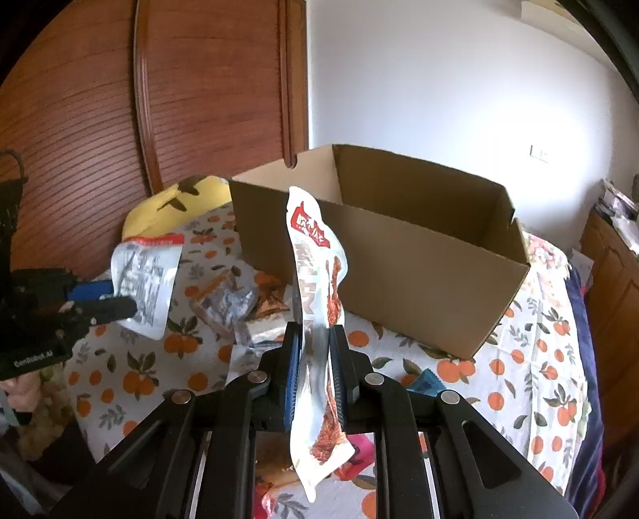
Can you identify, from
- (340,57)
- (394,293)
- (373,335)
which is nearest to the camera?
(394,293)

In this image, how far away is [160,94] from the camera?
1.742 feet

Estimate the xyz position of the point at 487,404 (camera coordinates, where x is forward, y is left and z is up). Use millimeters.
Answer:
(158, -154, -131)

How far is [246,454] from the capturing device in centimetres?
4.4

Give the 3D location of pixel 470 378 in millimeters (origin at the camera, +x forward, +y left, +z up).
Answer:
(184, -144, -112)

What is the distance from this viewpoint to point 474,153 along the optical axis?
1429mm

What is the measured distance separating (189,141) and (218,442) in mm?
904

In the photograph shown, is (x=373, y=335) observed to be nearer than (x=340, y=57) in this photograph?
Yes

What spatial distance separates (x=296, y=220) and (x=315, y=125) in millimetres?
2240

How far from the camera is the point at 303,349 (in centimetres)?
10.1

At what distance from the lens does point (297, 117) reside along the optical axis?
6.044ft

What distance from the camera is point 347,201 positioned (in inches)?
17.79

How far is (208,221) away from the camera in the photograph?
435 millimetres

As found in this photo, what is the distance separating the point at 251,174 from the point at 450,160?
70.18 inches

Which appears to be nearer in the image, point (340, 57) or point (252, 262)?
point (252, 262)

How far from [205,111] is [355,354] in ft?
3.067

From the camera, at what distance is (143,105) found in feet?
1.643

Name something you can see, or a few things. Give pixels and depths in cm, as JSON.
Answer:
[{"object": "red logo", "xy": [309, 225], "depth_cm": 12.9}]
